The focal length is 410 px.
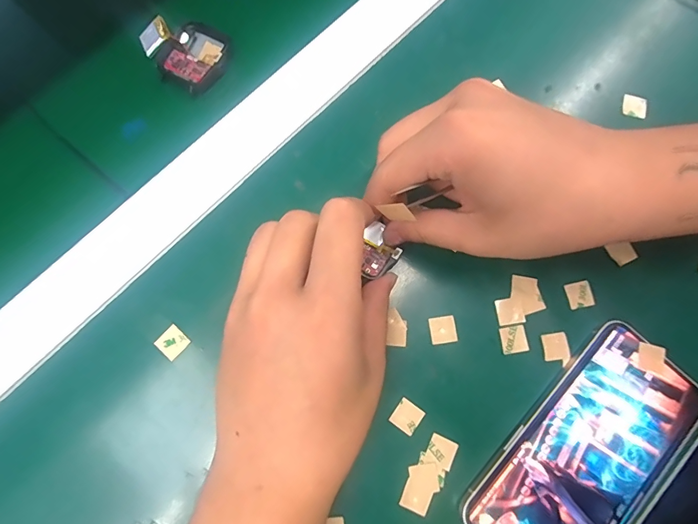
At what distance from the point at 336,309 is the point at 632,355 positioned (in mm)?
186

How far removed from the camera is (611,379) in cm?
23.2

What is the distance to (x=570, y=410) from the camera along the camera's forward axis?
0.227 m

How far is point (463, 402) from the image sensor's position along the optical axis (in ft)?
0.766

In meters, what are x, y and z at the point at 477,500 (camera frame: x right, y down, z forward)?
(0.068, 0.126, 0.217)

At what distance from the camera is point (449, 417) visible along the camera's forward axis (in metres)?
0.232

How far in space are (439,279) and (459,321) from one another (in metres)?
0.027

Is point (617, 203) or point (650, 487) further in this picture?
point (650, 487)

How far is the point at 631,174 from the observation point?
6.81 inches

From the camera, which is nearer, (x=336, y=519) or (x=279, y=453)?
(x=279, y=453)

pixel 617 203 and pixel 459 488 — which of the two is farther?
pixel 459 488

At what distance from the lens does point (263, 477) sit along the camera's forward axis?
168mm

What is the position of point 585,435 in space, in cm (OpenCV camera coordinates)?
(13.0, 9.5, 22.5)

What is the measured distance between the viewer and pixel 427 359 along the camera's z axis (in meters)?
0.238

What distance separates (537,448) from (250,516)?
0.502 feet

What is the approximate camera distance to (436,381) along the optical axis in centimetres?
23.5

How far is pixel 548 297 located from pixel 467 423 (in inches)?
3.53

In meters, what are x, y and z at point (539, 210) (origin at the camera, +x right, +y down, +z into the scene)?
(0.081, -0.022, 0.174)

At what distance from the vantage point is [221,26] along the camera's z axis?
1.008m

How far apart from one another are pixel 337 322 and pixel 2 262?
203.0 cm

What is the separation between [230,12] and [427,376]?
42.83 inches
